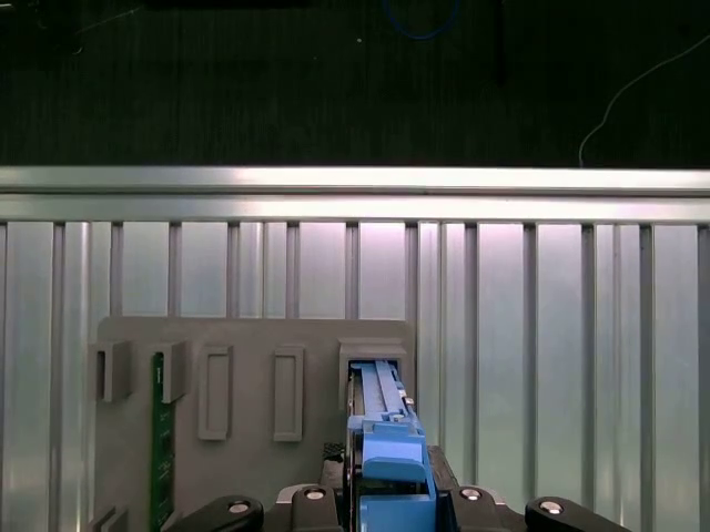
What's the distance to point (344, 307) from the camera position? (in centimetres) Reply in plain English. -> The estimated depth of point (344, 307) from the camera is 29.2 cm.
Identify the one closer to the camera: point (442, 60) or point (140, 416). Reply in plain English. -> Of point (442, 60) and point (140, 416), the shallower in depth is point (140, 416).
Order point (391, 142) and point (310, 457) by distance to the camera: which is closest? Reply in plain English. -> In this photo, of point (391, 142) and point (310, 457), the one closer to the camera is point (310, 457).
